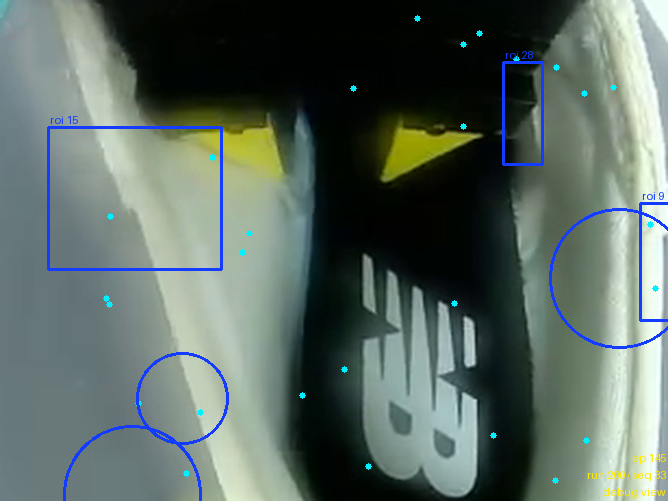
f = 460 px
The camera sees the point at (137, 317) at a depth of fourteen centimetres.
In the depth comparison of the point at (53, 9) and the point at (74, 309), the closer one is the point at (74, 309).
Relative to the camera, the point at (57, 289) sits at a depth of fifteen centimetres.
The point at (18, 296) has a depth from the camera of fifteen centimetres.
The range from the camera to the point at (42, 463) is thirteen centimetres.
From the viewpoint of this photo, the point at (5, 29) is twenty centimetres away.
